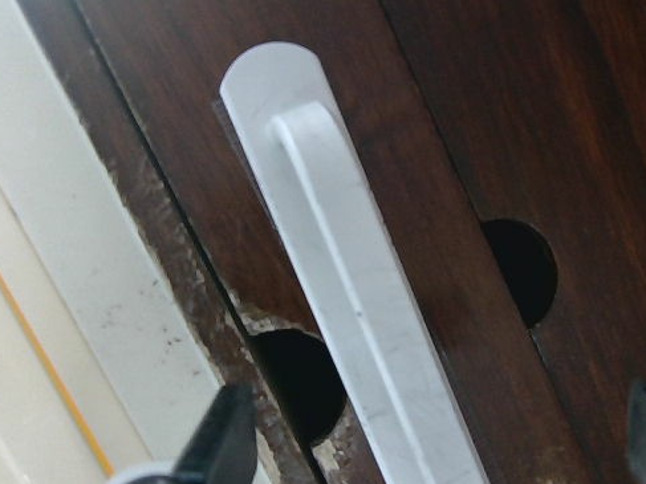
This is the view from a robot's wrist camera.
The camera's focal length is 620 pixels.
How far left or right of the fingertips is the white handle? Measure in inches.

1.8 inches left

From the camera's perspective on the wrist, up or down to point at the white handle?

up

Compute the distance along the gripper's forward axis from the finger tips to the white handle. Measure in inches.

1.2 inches

